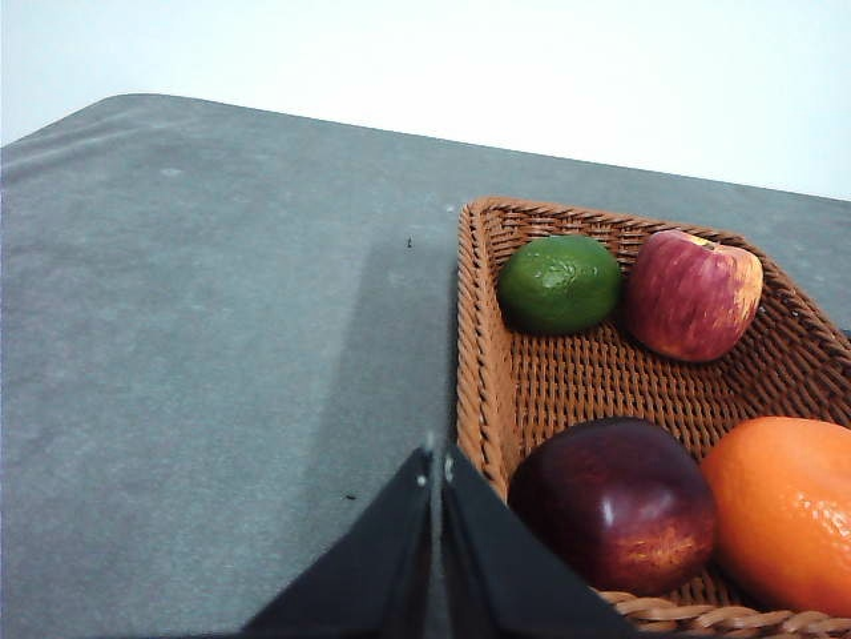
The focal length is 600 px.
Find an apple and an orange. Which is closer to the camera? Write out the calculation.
Apple: pixel (692, 294), depth ≈ 32.6 cm
Orange: pixel (783, 511), depth ≈ 20.6 cm
Depths: 20.6 < 32.6
Answer: orange
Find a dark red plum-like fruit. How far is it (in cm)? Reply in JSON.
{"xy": [614, 503], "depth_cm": 19.1}
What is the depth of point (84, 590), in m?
0.208
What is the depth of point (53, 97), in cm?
71.3
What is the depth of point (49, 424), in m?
0.268
